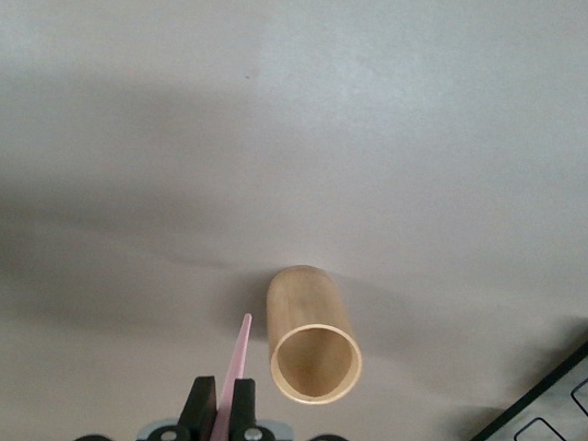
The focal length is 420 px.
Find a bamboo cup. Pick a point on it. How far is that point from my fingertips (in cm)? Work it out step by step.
Where the fingertips would meet: pixel (224, 398), depth ≈ 16.4 cm
Bamboo cup: pixel (313, 349), depth ≈ 43.1 cm
Forward = object depth - fingertip depth = 43.1 - 16.4 = 26.7 cm
Right of the fingertips ≈ 7.3 cm
Down from the fingertips ≈ 4.7 cm
Total distance = √(forward² + right² + down²) = √(26.7² + 7.3² + 4.7²) = 28.1 cm
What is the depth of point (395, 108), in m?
0.401
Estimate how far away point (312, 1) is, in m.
0.370
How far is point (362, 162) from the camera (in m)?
0.420
